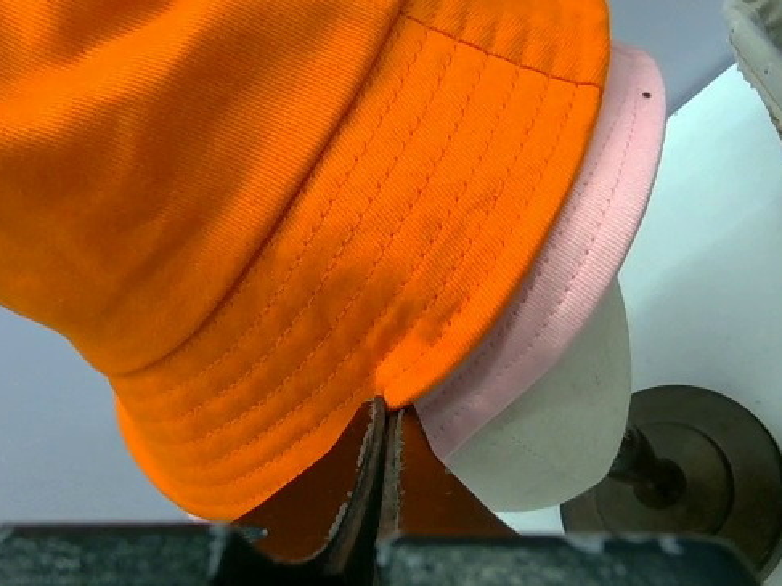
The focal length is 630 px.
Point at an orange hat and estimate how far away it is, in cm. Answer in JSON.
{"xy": [270, 174], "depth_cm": 12.9}
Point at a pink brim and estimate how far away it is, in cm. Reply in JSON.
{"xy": [582, 257], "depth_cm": 12.9}
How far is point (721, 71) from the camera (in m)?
0.60
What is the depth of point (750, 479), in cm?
39.7
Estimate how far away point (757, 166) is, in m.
0.52
